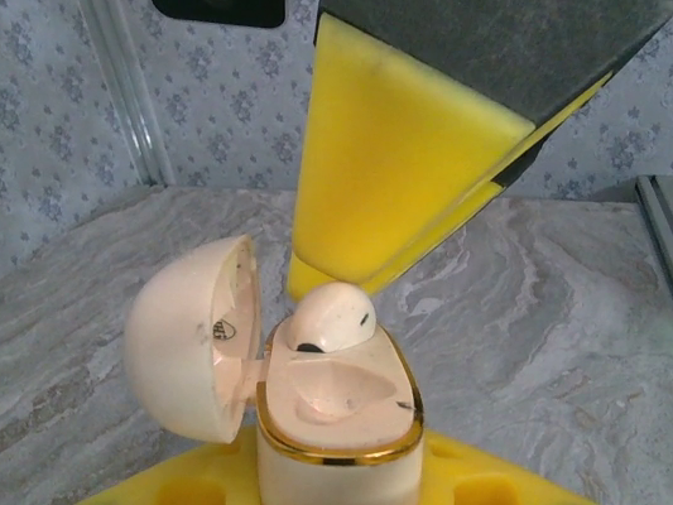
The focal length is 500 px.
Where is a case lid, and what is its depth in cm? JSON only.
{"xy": [193, 317], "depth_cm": 6.2}
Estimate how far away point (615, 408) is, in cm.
34.0
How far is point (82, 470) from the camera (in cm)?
34.7
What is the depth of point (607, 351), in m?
0.383
